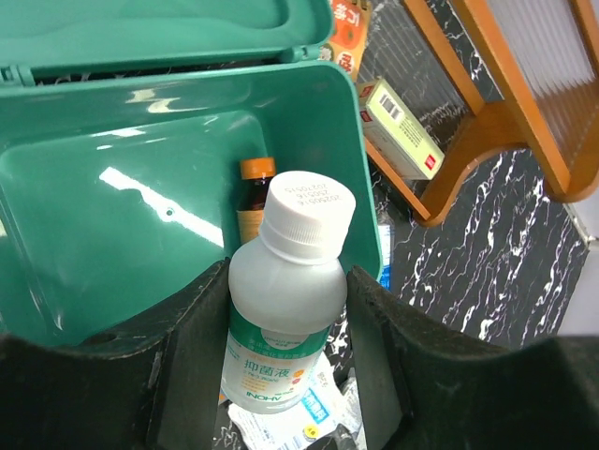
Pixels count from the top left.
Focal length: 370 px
- What's the actual width across the white bottle at (287, 286)?
- Probably around 42 mm.
- For the log: distance between the white bottle at (287, 286) and the orange cap at (256, 168)?
- About 191 mm, straight-line.
- Give the depth of the orange cap at (256, 168) relative to the camera.
- It's about 299 mm away.
